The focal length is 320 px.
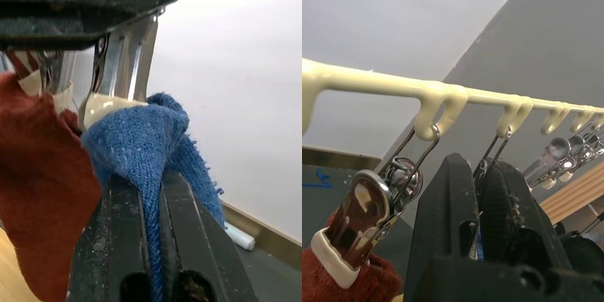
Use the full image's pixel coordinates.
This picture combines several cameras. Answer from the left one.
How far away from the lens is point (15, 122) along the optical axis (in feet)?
0.418

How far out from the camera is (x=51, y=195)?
0.491ft

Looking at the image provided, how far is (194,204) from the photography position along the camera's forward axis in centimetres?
7.3

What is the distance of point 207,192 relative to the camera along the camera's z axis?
0.323 feet

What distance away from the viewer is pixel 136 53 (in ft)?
0.310

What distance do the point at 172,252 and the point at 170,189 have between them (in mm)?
16

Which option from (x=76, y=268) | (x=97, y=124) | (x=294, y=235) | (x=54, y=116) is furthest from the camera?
(x=294, y=235)

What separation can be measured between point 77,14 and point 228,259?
2.47 inches

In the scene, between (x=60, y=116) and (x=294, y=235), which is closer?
(x=60, y=116)

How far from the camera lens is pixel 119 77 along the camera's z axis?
9.4cm

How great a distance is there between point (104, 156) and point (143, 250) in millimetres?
29

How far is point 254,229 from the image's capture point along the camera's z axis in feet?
3.490

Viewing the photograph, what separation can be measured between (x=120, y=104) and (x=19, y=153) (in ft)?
0.216

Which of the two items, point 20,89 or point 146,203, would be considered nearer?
point 146,203

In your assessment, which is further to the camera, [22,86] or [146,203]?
[22,86]

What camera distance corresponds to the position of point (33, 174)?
14.5 cm

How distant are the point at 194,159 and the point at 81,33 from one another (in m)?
0.053

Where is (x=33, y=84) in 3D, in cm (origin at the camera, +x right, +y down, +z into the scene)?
(-5.3, -3.0, 13.7)

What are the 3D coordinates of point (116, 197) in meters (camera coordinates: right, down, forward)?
(-0.008, 0.011, 0.072)

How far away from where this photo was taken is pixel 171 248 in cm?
6.5

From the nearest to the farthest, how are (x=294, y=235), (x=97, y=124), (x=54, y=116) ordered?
(x=97, y=124), (x=54, y=116), (x=294, y=235)

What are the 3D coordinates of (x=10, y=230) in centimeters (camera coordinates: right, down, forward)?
(-7.4, 4.2, 15.8)

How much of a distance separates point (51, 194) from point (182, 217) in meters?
0.098
